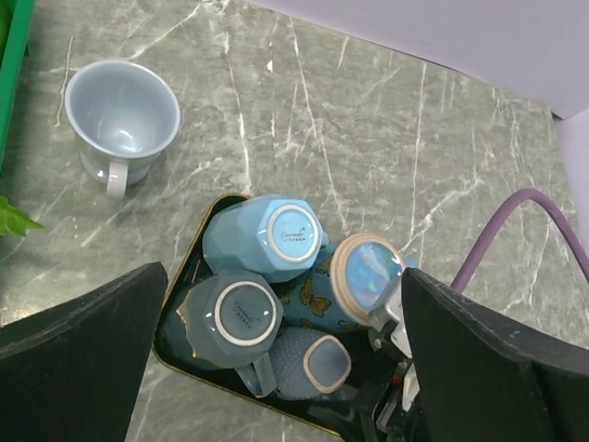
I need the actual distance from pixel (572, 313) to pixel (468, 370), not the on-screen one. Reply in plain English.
Measured point to point, pixel (572, 313) and pixel (468, 370) are 72.2 cm apart.

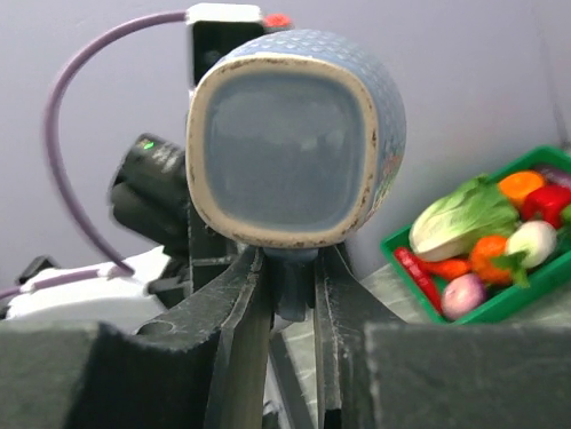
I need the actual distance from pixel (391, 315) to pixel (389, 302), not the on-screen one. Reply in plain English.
Measured point to point, pixel (391, 315) and pixel (389, 302) are 75.5 cm apart.

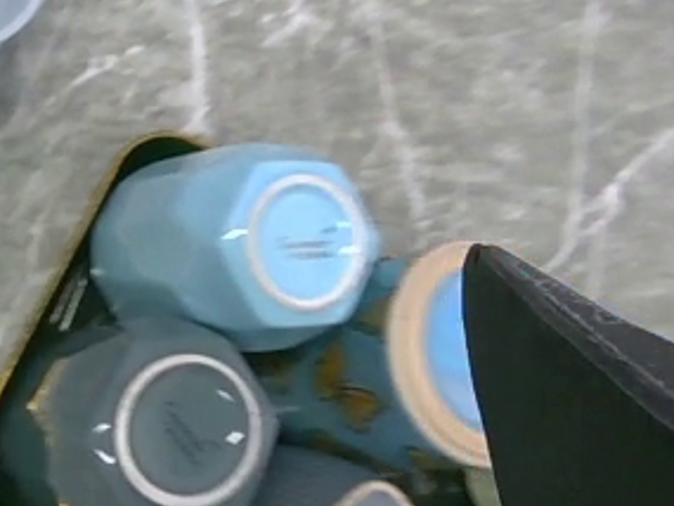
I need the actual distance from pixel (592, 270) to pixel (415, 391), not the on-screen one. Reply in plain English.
Measured point to point, pixel (592, 270) and pixel (415, 391) are 24.8 cm apart.

